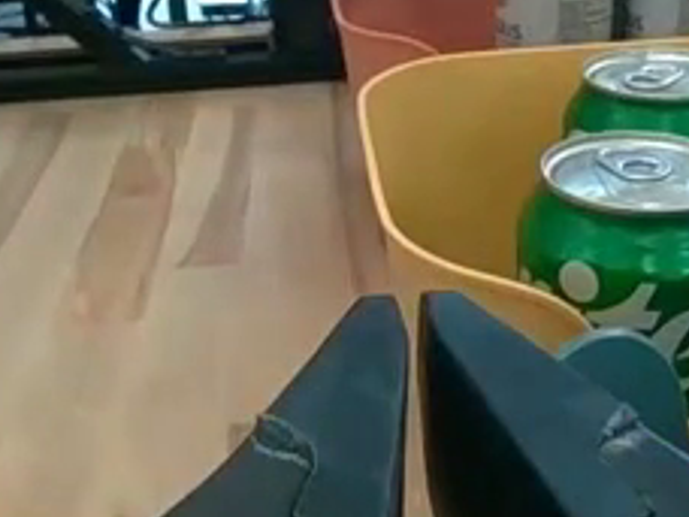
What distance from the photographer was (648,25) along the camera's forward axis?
0.468 metres

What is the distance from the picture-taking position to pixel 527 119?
0.396 m

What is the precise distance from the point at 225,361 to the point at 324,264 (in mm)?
97

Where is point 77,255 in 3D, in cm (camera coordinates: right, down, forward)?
(-14.8, -0.2, 54.7)

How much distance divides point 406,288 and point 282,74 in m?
0.536

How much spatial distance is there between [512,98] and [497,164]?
0.091 feet

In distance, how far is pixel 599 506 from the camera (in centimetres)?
6.4

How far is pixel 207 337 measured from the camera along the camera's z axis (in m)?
0.457

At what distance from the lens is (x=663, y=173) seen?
26.5 centimetres

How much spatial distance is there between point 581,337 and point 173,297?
0.310 meters

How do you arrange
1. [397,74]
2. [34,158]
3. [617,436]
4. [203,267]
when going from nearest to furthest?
[617,436] < [397,74] < [203,267] < [34,158]

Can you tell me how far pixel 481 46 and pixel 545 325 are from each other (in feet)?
1.235

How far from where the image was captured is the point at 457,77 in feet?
1.272

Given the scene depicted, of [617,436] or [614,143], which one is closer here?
[617,436]

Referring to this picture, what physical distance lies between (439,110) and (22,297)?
0.811 feet

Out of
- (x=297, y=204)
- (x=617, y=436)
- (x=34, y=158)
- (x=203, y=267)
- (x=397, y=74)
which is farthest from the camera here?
(x=34, y=158)

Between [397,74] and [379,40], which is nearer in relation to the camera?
[397,74]

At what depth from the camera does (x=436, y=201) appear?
0.396 metres

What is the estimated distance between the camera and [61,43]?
77.5 centimetres

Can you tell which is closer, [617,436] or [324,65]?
[617,436]

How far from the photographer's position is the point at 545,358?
8.8cm

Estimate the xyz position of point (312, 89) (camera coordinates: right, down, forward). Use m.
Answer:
(-0.025, -0.137, 0.786)

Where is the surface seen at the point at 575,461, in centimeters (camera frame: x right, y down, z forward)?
(1.6, 1.4, 6.9)
